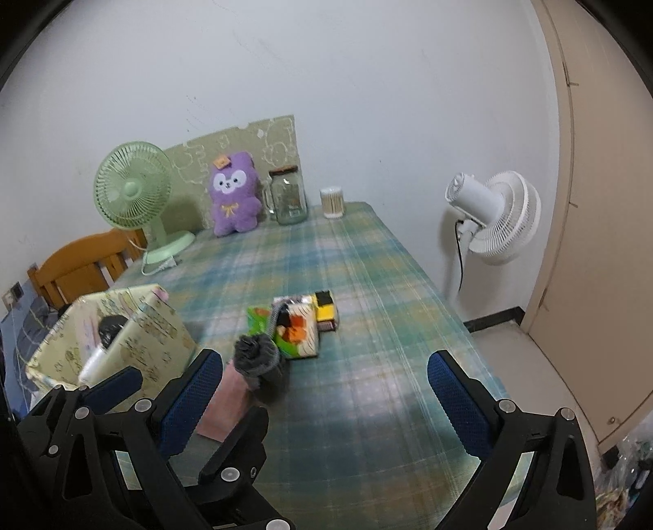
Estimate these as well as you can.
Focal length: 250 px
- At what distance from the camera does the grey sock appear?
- about 195 millimetres
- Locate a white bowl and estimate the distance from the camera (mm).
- no white bowl visible
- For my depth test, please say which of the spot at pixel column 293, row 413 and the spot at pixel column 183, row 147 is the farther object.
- the spot at pixel column 183, row 147
